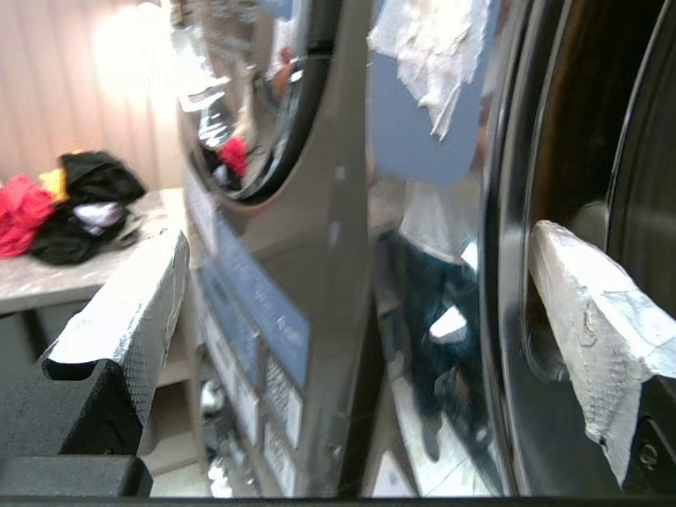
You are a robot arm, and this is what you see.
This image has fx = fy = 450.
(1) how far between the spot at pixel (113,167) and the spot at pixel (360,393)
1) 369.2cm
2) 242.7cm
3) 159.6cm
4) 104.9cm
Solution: 4
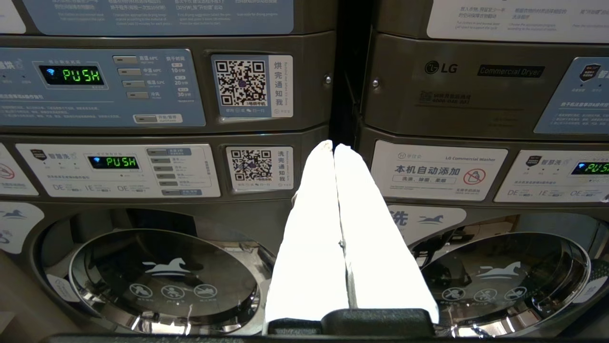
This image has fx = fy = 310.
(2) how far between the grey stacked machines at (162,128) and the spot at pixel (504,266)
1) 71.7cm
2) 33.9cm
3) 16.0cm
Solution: 1
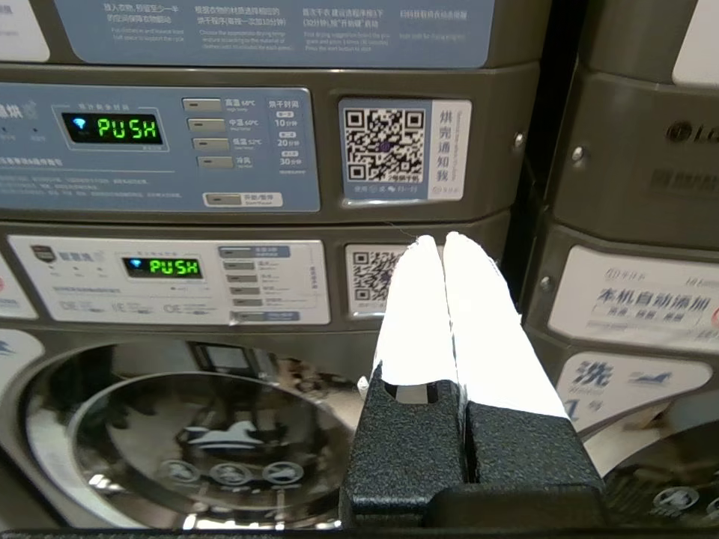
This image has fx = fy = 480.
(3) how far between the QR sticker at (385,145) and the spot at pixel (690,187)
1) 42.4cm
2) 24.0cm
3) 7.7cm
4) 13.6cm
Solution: 2
